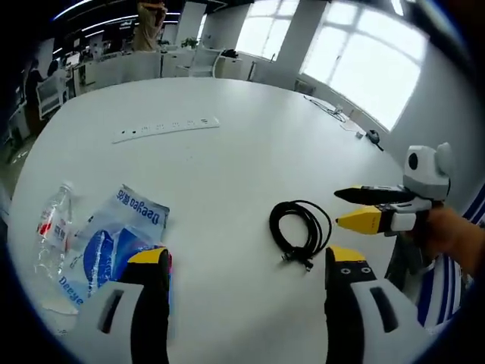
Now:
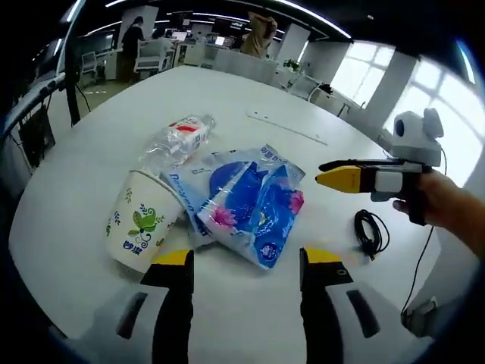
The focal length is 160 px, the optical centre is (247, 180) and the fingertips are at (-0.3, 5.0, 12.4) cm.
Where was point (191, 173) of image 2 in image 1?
[70, 268]
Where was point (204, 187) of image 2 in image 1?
[84, 277]
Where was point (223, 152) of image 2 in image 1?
[83, 227]
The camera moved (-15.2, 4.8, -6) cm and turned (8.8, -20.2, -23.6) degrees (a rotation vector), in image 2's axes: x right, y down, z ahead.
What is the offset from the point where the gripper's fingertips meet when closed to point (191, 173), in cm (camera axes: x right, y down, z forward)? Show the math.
In image 1: (70, 268)
Lens distortion: too large to triangulate
Depth by eye ≈ 21.2 cm
Right of the camera ≈ -7.7 cm
Down from the camera ≈ -1.0 cm
From the fingertips = (right, down, depth) - fingertips = (-7.7, -1.0, 21.2) - (-0.3, 5.0, 12.4) = (-7.4, -6.0, 8.8) cm
Between the fingers? no
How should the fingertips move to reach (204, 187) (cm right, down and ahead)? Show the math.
In image 1: (84, 277)
Lens distortion: too large to triangulate
Depth by eye ≈ 21.1 cm
Right of the camera = (x - centre x) * depth / focal length = (204 - 247) * 21.1 / 160 = -5.7 cm
Down from the camera = (y - centre y) * depth / focal length = (187 - 180) * 21.1 / 160 = 0.9 cm
From the fingertips = (right, down, depth) - fingertips = (-5.7, 0.9, 21.1) - (-0.3, 5.0, 12.4) = (-5.4, -4.1, 8.7) cm
Between the fingers? no
